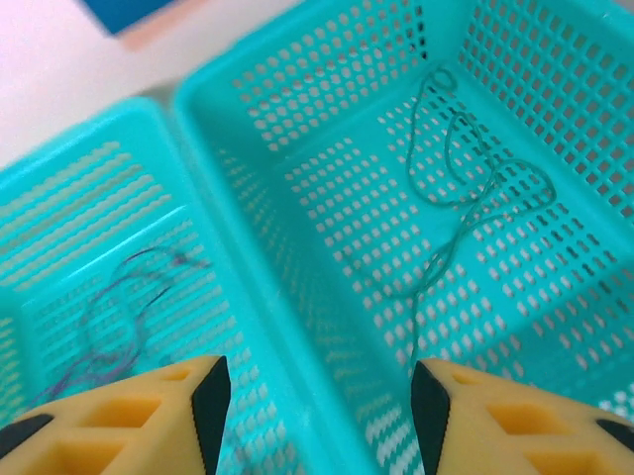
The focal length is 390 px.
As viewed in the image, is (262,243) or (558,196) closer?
(262,243)

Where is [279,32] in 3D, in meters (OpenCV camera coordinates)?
(-0.025, -0.149, 0.279)

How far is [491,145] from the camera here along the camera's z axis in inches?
12.53

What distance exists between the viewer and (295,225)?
0.330 metres

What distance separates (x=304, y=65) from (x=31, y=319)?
332mm

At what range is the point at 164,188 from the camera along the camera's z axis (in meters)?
0.345

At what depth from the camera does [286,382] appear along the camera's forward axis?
0.189m

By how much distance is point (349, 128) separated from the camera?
354 mm

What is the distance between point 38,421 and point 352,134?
324 mm

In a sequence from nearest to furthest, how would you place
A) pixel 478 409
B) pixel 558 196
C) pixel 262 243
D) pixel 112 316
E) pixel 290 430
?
1. pixel 478 409
2. pixel 290 430
3. pixel 262 243
4. pixel 558 196
5. pixel 112 316

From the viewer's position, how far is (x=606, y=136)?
0.826 feet

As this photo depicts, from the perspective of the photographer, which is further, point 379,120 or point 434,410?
point 379,120

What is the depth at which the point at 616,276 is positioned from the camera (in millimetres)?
264

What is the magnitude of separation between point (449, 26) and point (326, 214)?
0.618 ft

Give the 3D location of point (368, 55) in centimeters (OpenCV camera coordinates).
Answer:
(4.4, -15.1, 32.2)

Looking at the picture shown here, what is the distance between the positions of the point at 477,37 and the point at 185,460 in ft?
1.149

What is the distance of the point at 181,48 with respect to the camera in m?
0.312

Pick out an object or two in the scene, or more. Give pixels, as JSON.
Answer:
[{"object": "thin green cable", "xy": [466, 188]}]
